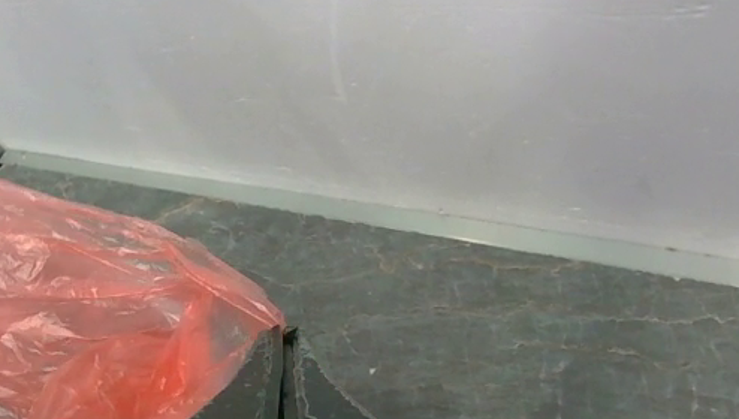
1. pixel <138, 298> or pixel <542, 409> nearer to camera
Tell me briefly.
It looks like pixel <138, 298> is nearer.
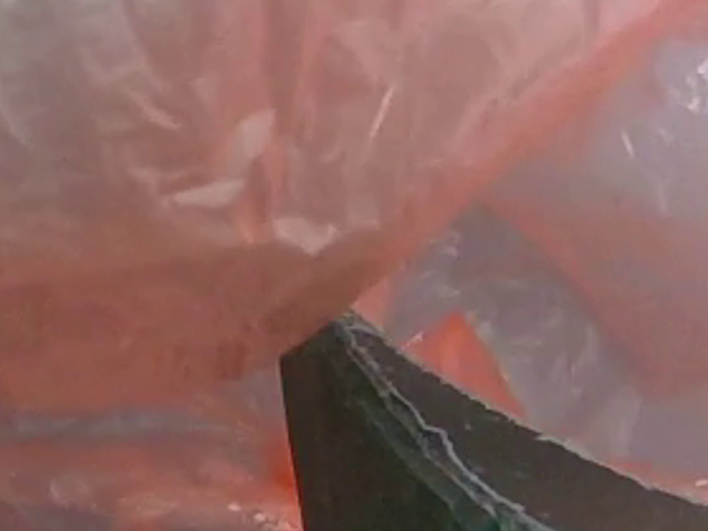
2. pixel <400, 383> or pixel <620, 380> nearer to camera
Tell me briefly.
It looks like pixel <400, 383> is nearer.
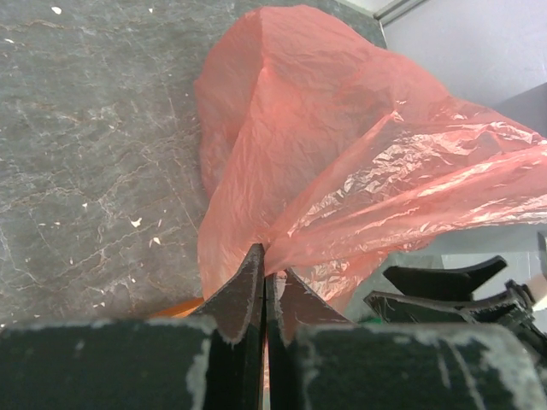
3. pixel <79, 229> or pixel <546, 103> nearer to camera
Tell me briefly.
It looks like pixel <79, 229> is nearer.
